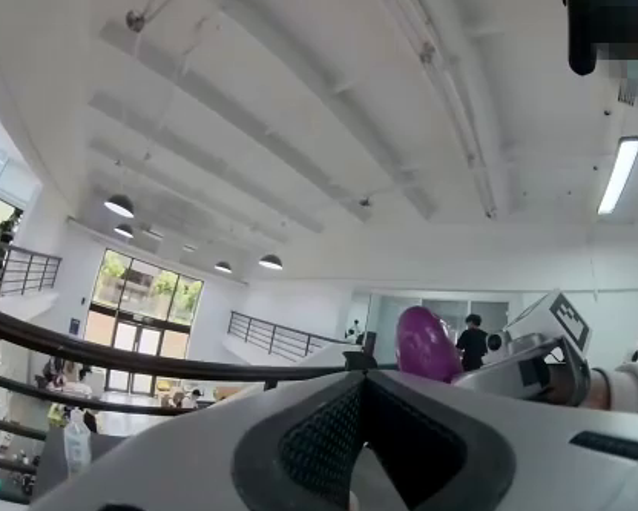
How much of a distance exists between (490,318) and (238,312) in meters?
6.871

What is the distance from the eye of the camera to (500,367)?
0.127 metres

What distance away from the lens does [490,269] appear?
9.615 ft

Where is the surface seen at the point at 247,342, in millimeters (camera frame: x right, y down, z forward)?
(-2079, 2464, 6424)

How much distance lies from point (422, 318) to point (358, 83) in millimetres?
2710

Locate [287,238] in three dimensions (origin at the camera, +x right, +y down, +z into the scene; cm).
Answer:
(-88.9, -47.3, 659.1)

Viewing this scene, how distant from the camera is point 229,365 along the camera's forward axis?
3.419 ft

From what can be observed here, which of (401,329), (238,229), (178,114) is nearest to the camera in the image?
(401,329)

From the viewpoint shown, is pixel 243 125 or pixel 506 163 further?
pixel 243 125

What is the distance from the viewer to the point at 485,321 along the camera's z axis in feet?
13.067

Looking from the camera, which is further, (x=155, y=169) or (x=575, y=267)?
(x=155, y=169)

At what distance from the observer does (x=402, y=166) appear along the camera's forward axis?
308.7 cm

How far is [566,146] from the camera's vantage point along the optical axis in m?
1.550

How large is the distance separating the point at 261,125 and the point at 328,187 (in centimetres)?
156.3

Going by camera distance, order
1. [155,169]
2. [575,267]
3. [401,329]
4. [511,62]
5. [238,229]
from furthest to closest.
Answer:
1. [238,229]
2. [155,169]
3. [575,267]
4. [511,62]
5. [401,329]

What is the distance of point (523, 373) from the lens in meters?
0.122

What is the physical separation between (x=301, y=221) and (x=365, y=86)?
11.491 feet

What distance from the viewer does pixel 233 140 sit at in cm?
355.6

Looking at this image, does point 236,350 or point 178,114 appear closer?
point 178,114

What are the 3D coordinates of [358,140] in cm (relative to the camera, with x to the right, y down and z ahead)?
(43.7, -140.4, 261.8)

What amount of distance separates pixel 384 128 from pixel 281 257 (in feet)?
16.073

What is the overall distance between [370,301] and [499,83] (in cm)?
510.2

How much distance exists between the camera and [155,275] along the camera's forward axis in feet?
21.899
